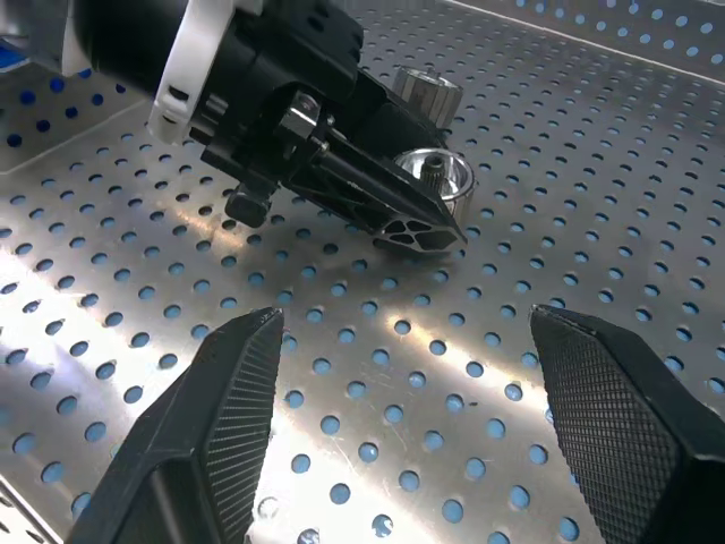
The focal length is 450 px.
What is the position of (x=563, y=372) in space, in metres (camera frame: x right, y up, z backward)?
(0.041, -0.020, -0.089)

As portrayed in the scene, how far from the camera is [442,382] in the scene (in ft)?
0.543

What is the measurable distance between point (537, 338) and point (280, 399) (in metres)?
0.095

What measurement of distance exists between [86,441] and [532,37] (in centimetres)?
38.0

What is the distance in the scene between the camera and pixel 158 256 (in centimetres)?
19.6

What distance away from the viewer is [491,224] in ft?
0.704

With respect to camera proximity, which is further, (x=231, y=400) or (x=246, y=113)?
(x=246, y=113)

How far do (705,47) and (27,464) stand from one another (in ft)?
1.436

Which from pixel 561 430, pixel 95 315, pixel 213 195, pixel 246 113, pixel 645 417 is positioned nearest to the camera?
pixel 645 417

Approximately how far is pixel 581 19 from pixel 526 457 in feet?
1.082

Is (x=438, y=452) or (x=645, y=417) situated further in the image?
(x=438, y=452)

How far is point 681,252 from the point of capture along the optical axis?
211 mm

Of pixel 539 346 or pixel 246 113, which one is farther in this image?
pixel 246 113

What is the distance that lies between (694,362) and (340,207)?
15.2 cm

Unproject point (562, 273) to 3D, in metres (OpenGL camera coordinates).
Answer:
(0.092, -0.001, -0.199)

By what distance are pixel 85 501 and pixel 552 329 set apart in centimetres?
14.4

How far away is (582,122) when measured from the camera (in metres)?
0.274

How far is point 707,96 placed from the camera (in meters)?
0.300

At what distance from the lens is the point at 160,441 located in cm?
6.0

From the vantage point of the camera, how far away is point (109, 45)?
0.433ft

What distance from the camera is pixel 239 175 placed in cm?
16.1

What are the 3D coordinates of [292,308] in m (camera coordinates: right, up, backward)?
(-0.026, -0.015, -0.182)

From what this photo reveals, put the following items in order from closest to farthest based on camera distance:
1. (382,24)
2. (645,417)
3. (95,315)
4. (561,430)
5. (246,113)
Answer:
(645,417), (561,430), (246,113), (95,315), (382,24)
